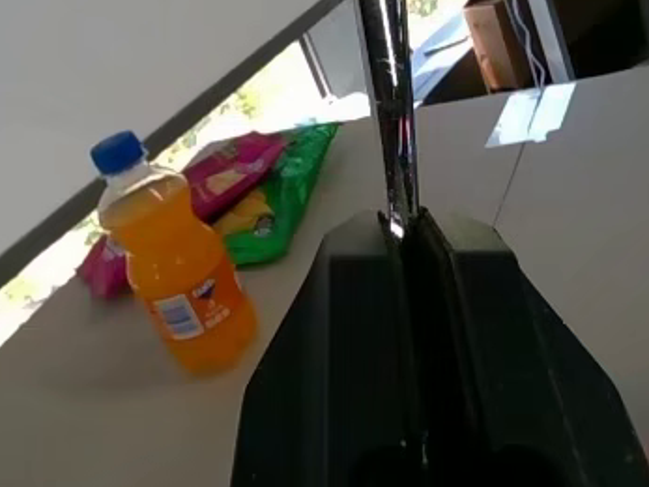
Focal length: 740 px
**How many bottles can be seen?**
one bottle

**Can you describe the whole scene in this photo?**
A dark gripper reaches in from the bottom, with a shiny metallic object between its jaws. To the left, a bottle of orange drink with a blue cap stands in front of pink and green packets on a pale surface. Bright light comes in from behind, and the view is tilted.

**Depth to the orange drink bottle @ (174, 280), please. Answer in centimeters. Round it.**
46

**For this image, determine the depth of pixel (118, 212). Answer in centimeters. Round it.**
44

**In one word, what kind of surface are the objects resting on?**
table

